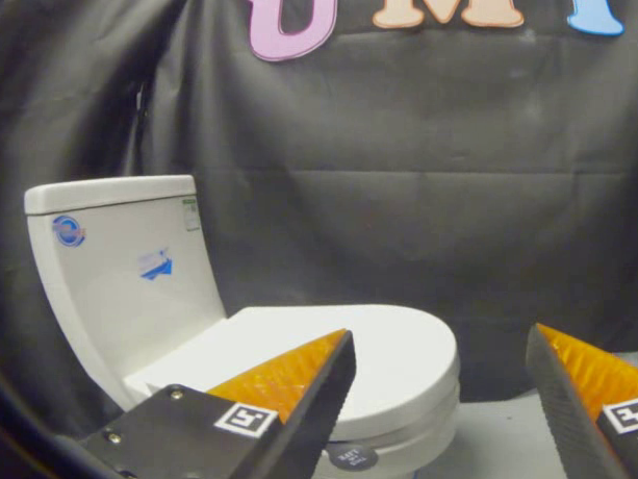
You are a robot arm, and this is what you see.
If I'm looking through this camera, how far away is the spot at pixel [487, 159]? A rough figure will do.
64 centimetres
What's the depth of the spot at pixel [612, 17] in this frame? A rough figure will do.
42 centimetres
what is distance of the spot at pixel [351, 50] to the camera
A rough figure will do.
70 centimetres
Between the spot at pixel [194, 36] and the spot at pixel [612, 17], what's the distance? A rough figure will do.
117 centimetres
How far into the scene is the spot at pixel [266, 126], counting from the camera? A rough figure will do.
83 centimetres
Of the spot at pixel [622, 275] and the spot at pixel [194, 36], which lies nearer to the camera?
the spot at pixel [622, 275]
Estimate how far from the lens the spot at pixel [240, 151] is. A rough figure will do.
88 centimetres
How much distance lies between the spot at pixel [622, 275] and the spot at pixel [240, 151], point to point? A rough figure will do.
105 centimetres
